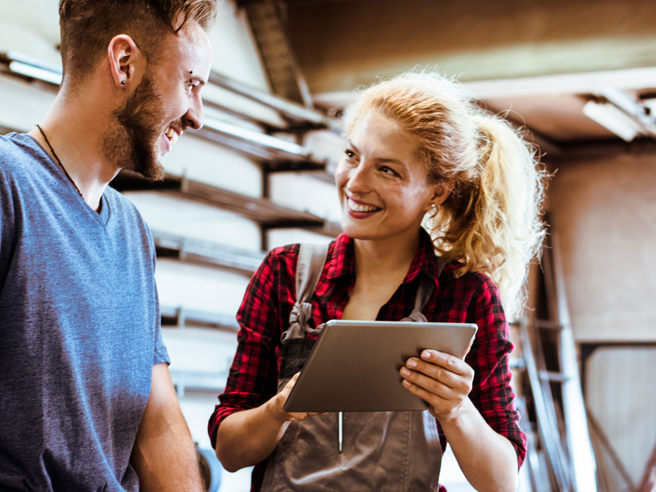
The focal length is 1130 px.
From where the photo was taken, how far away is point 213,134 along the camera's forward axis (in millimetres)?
5681

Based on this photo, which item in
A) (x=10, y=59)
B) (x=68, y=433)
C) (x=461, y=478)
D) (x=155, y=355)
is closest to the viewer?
(x=68, y=433)

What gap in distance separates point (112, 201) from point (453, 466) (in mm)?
6235

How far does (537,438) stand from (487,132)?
21.9 feet

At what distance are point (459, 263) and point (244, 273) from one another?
4.05m

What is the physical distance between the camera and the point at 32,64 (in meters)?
4.74

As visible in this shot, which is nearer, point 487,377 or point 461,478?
point 487,377

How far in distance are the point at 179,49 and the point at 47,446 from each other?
647mm

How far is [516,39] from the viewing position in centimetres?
635

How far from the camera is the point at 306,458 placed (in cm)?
195

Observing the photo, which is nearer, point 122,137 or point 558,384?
point 122,137

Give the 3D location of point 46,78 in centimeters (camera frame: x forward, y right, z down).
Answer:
(480, -116, -68)

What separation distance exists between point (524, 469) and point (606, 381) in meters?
1.89

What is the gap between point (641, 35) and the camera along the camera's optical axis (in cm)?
608

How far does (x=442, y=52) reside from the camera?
6540 mm

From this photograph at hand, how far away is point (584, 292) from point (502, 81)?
4038mm

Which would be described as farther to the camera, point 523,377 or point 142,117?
point 523,377

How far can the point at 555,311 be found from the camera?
30.7ft

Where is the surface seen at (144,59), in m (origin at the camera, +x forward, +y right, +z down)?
(1.77, -0.28, -0.28)

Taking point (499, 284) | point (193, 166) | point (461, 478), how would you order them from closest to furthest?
point (499, 284) → point (193, 166) → point (461, 478)

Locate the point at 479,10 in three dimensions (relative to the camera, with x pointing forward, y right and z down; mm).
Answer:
(6488, 861, -1326)

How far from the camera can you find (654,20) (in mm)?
6092

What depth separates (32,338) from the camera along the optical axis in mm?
1562
